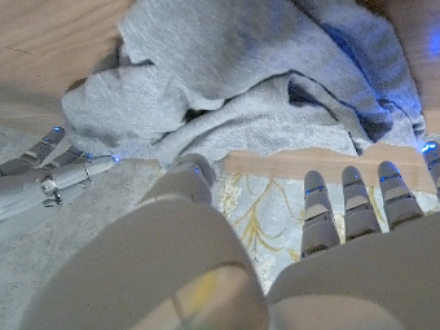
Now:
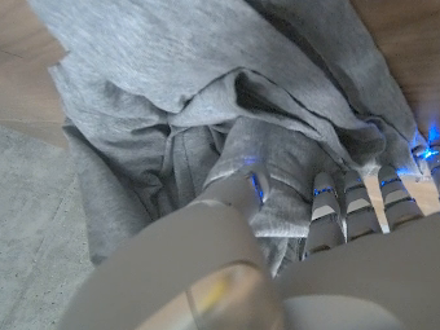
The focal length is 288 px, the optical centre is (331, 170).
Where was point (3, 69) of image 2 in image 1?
[9, 66]
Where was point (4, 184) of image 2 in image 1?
hidden
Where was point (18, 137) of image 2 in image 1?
[13, 134]
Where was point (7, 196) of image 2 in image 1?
hidden
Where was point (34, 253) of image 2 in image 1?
[46, 245]
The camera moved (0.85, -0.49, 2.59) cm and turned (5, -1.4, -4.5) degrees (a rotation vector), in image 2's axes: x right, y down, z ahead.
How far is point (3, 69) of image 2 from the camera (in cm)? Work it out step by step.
Same point in image 1: (9, 66)
Lens distortion: small, but non-square pixels can throw off triangulation
Estimated depth ≈ 27.0 cm
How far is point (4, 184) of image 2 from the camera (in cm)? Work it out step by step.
Same point in image 1: hidden, so can't triangulate
Estimated depth ≈ 64.1 cm
